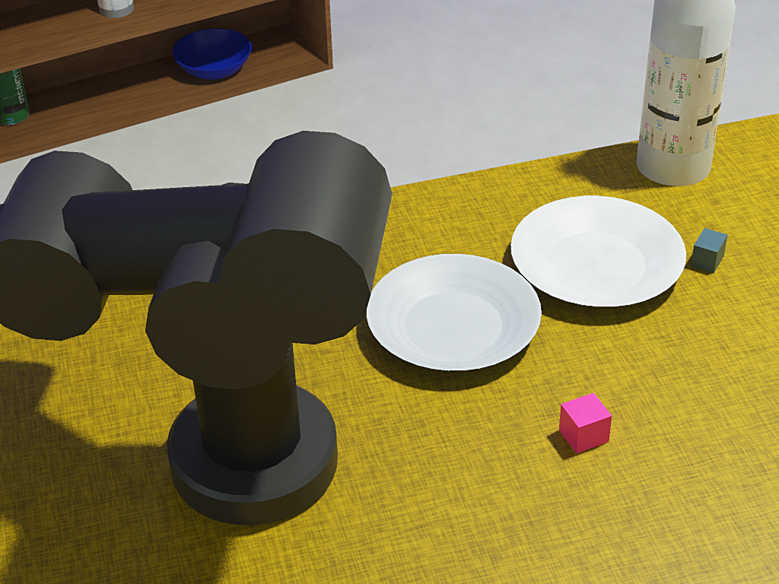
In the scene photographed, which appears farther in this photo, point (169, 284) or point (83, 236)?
point (83, 236)

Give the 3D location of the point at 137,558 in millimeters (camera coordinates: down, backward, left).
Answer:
(207, -1147, 196)

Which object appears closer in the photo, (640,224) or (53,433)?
(53,433)

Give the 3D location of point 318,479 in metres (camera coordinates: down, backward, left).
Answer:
(0.149, -1.171, 0.056)

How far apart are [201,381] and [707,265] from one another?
1.773 ft

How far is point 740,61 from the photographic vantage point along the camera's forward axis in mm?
2771

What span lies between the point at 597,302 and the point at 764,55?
5.269 ft

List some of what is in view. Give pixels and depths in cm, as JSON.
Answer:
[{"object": "block", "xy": [709, 250], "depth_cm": 137.5}]

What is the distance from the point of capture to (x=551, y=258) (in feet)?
4.603

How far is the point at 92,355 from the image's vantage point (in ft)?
4.333

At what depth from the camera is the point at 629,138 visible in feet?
8.510

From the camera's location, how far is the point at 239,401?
1114mm

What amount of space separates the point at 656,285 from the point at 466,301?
174 millimetres

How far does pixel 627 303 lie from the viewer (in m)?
1.328

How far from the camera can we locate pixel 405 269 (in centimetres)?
137.1

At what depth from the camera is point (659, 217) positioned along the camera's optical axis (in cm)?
142.0

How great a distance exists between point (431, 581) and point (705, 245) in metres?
0.451

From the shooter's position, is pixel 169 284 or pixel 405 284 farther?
pixel 405 284
